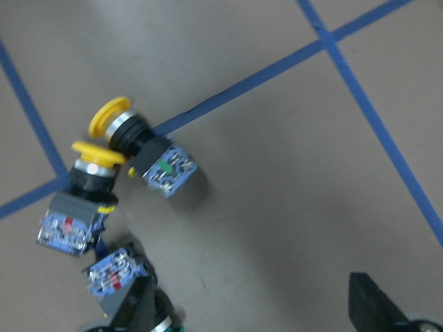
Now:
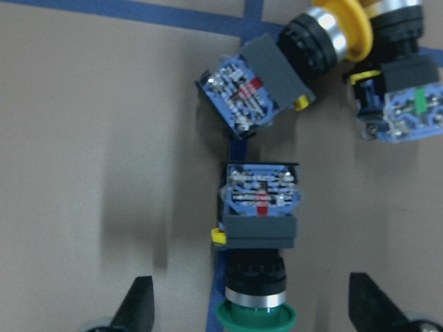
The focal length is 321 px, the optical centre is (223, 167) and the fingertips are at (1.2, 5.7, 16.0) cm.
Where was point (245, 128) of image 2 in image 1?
[80, 247]
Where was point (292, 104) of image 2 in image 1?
[99, 215]
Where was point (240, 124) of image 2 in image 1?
[75, 247]
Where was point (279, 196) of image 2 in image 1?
[120, 272]
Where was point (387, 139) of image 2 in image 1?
[168, 195]
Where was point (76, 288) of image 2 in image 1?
out of view
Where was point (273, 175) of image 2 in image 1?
[110, 262]
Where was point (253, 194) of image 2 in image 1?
[106, 280]
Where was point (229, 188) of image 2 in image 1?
[90, 286]
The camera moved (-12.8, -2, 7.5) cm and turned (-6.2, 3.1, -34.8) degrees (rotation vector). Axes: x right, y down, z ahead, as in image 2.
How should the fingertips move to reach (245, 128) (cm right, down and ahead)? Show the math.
In image 1: (80, 247)
Lens distortion: small
With the camera's turn undone = (80, 247) rotated by (6.2, -3.1, 34.8) degrees = (50, 112)
Shift in x = 50 − 245 = -195 px
Pixels from centre = 50 − 223 = -173 px
Depth = (focal length × move right − pixels from centre × move ahead) / shift = (321 × (-12.8) − (-173) × 7.5) / (-195) = (-4108.8 − (-1297.5)) / (-195) = -2811.3 / (-195) = 14.4 cm
Right of the camera = (x − centre x) × depth / focal length = (245 − 223) × 14.4 / 321 = 1.0 cm
Down from the camera = (y − centre y) × depth / focal length = (128 − 167) × 14.4 / 321 = -1.7 cm
Offset = (right, down, depth) − fingertips = (1.0, -1.7, 14.4) − (1.2, 5.7, 16.0) = (-0.2, -7.4, -1.6) cm
Between the fingers? no
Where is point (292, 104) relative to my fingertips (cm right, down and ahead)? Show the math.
In image 1: (99, 215)
Lens distortion: small
With the camera's turn undone = (99, 215) rotated by (6.2, -3.1, 34.8) degrees = (84, 96)
Shift in x = 84 − 292 = -208 px
Pixels from centre = 84 − 223 = -139 px
Depth = (focal length × move right − pixels from centre × move ahead) / shift = (321 × (-12.8) − (-139) × 7.5) / (-208) = (-4108.8 − (-1042.5)) / (-208) = -3066.3 / (-208) = 14.7 cm
Right of the camera = (x − centre x) × depth / focal length = (292 − 223) × 14.7 / 321 = 3.2 cm
Down from the camera = (y − centre y) × depth / focal length = (104 − 167) × 14.7 / 321 = -2.9 cm
Offset = (right, down, depth) − fingertips = (3.2, -2.9, 14.7) − (1.2, 5.7, 16.0) = (2.0, -8.6, -1.3) cm
Between the fingers? no
